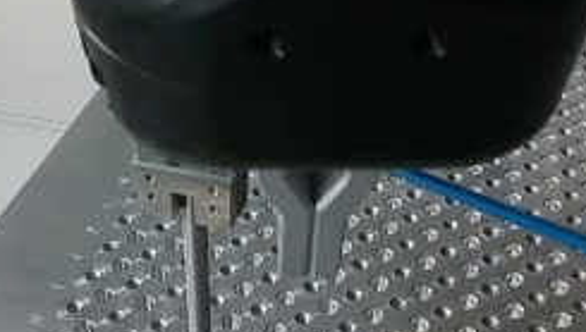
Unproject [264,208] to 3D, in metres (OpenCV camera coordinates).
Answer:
(-0.015, 0.022, 0.378)

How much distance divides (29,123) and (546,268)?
1.401 meters

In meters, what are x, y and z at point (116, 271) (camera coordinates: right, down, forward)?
(-0.083, 0.050, 0.337)

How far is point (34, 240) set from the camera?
0.350 meters

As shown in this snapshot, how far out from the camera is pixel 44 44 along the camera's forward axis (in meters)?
1.423

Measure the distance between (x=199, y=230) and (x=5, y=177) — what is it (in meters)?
1.327

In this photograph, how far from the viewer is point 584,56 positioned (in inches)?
20.71

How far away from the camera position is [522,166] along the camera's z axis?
16.41 inches

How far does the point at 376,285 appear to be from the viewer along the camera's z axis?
1.121ft

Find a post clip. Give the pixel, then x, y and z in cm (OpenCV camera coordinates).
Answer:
(192, 194), at (-2.9, 0.8, 20.7)

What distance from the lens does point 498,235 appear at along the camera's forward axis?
14.69 inches

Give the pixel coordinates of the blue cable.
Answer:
(563, 240)

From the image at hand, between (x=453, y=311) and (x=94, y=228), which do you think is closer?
(x=453, y=311)

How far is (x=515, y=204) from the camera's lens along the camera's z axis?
0.393 meters

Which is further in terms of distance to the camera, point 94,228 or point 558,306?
point 94,228

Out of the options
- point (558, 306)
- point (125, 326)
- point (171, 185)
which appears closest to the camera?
point (171, 185)

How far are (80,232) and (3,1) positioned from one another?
3.787ft

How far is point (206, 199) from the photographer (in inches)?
8.12

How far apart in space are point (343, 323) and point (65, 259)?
0.135 metres
